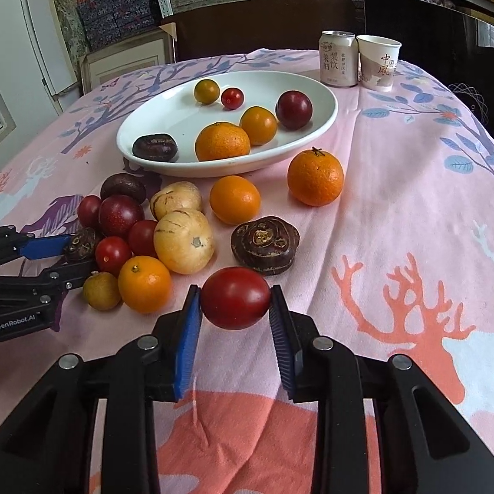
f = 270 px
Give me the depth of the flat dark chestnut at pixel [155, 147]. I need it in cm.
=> I'd say 24.8 cm.
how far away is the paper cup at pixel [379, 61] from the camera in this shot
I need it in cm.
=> Roughly 30.1 cm.
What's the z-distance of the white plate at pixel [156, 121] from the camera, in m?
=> Roughly 0.333 m.
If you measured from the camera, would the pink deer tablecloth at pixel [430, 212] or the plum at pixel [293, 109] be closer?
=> the pink deer tablecloth
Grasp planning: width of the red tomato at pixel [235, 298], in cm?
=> Maybe 3.0 cm.
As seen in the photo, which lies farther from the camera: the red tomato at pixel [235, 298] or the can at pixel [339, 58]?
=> My answer is the can.
